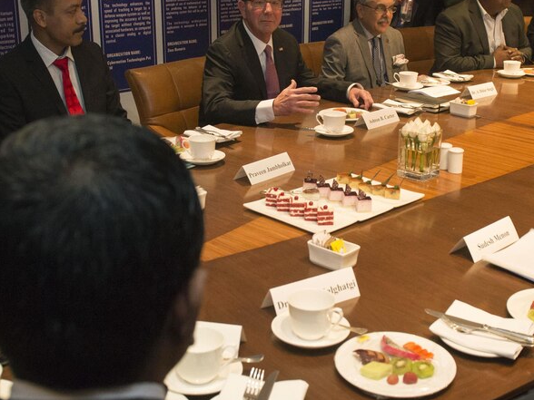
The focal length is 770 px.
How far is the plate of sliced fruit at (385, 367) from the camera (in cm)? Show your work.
Edge pixels: (334, 362), (456, 369)
Physical size: about 24.9 cm
Size in pixels = sqrt((456 - 334)^2 + (369 - 362)^2) = 122 px
Depth = focal length * physical size / size in pixels = 770 * 24.9 / 122 = 157.2 cm
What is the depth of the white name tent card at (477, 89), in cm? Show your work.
Edge pixels: (461, 94), (496, 89)
Physical size: about 19.4 cm
Size in pixels = sqrt((496 - 461)^2 + (94 - 89)^2) = 35 px
Depth = focal length * physical size / size in pixels = 770 * 19.4 / 35 = 426.8 cm
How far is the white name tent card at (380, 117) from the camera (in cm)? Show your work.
Edge pixels: (362, 121), (397, 113)
Physical size: about 16.4 cm
Size in pixels = sqrt((397 - 362)^2 + (121 - 113)^2) = 36 px
Depth = focal length * physical size / size in pixels = 770 * 16.4 / 36 = 350.8 cm
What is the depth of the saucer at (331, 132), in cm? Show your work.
Edge pixels: (313, 130), (354, 131)
Physical size: about 17.5 cm
Size in pixels = sqrt((354 - 313)^2 + (131 - 130)^2) = 41 px
Depth = focal length * physical size / size in pixels = 770 * 17.5 / 41 = 328.7 cm
